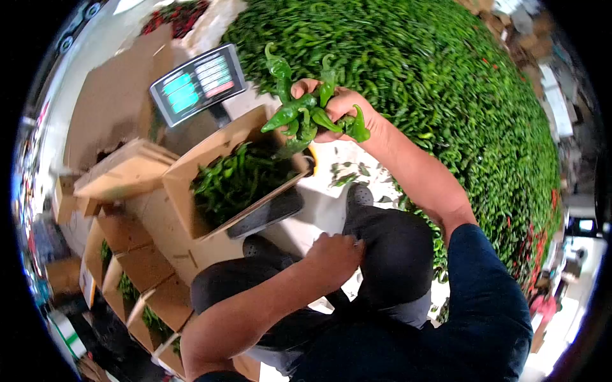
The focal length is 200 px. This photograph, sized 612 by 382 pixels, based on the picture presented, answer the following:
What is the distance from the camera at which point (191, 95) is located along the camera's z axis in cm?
38.7

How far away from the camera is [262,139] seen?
0.502m

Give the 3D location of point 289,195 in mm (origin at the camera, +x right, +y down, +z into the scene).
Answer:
(-73, 8, 636)

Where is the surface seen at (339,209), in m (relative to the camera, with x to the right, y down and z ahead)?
(0.106, 0.062, 0.753)

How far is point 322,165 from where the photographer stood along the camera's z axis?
74.4cm

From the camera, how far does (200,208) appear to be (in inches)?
17.41

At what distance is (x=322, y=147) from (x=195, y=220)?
1.727 feet

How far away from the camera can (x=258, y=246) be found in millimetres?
662

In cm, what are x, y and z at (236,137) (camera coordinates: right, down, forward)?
(-18.2, -13.6, 43.8)

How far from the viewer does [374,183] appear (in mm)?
778

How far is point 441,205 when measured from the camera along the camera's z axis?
279 millimetres

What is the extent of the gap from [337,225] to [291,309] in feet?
1.763

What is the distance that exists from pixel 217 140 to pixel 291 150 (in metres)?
0.204

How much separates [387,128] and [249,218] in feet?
1.606

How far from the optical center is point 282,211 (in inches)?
25.19

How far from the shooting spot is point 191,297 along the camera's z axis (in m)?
0.261
